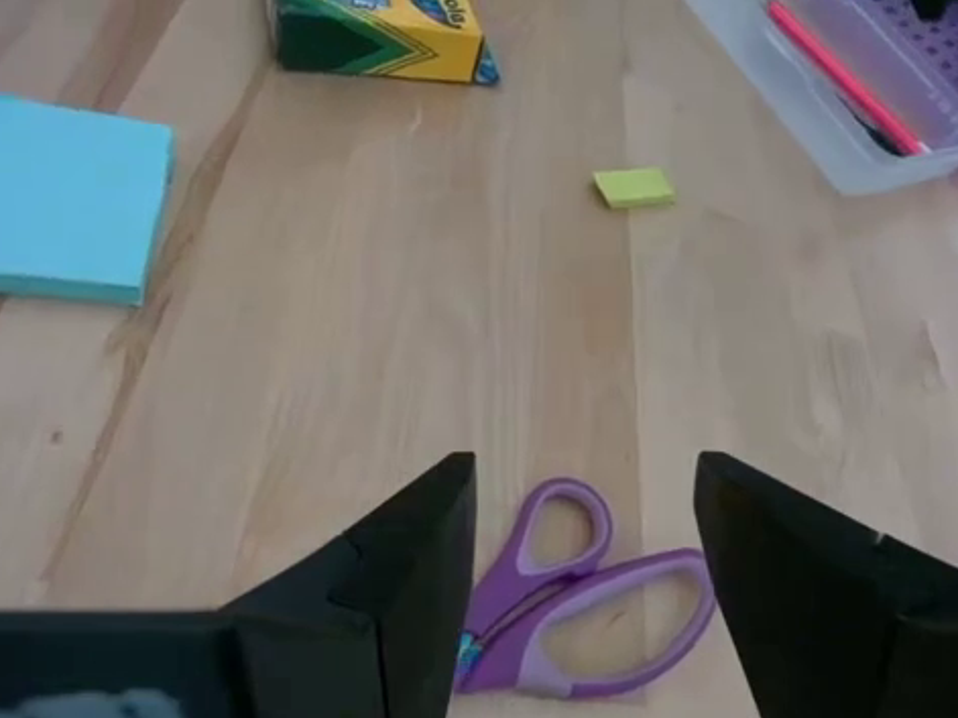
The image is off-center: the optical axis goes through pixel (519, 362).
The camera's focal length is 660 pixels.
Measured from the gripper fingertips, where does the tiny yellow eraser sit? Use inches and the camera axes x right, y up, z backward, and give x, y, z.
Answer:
(1.9, 4.4, -9.3)
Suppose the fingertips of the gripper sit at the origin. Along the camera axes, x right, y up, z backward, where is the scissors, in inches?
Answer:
(-0.6, -3.0, -4.0)
